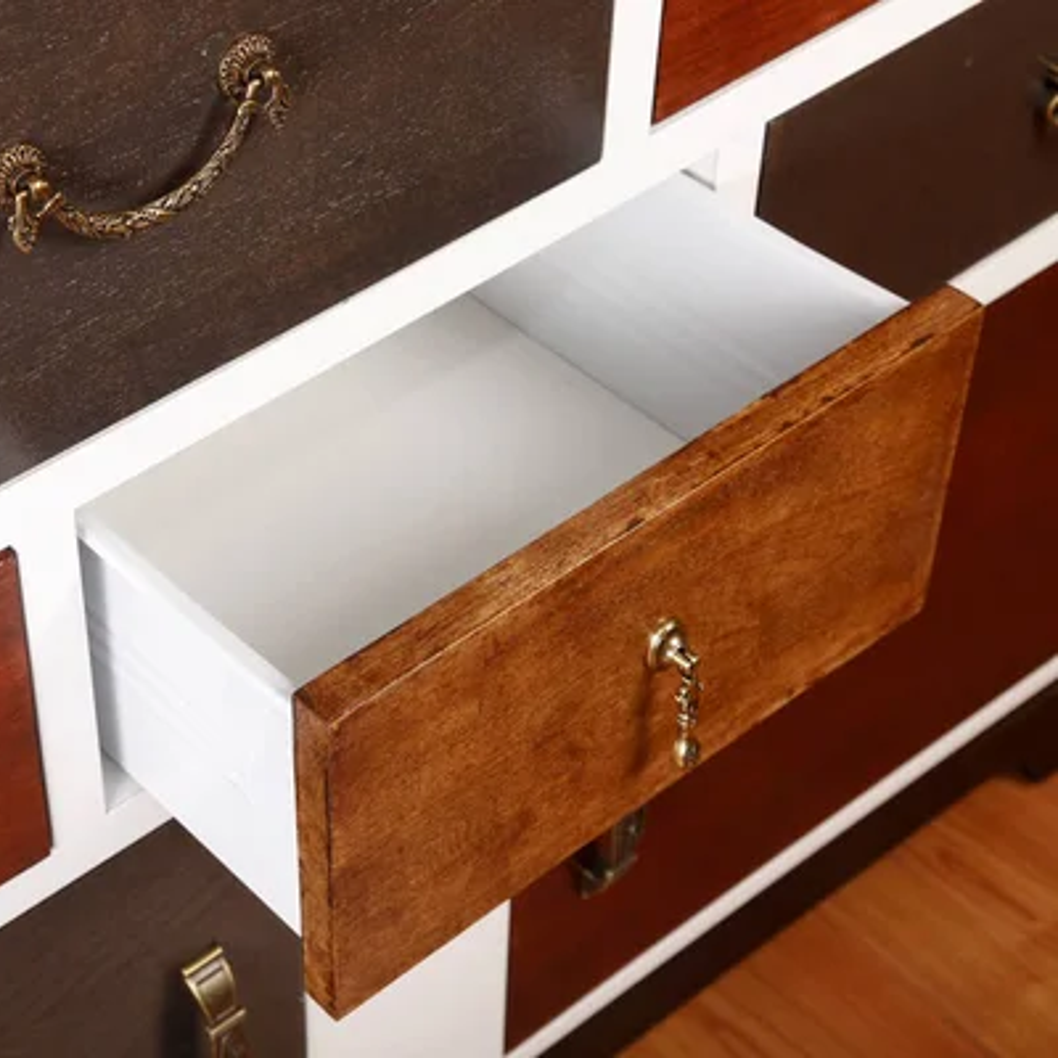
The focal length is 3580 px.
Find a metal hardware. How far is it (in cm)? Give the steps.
Pixel: (48, 202)
Edge pixels: (9, 223), (284, 88)
Size in pixels = sqrt((284 - 9)**2 + (223 - 88)**2) = 306 px
Real size ~ 9.9 cm
Depth = focal length * real size / size in pixels = 3580 * 9.9 / 306 = 115.8 cm
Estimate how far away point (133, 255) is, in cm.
121.4
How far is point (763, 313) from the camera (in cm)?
145.3
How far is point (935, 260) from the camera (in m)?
1.597
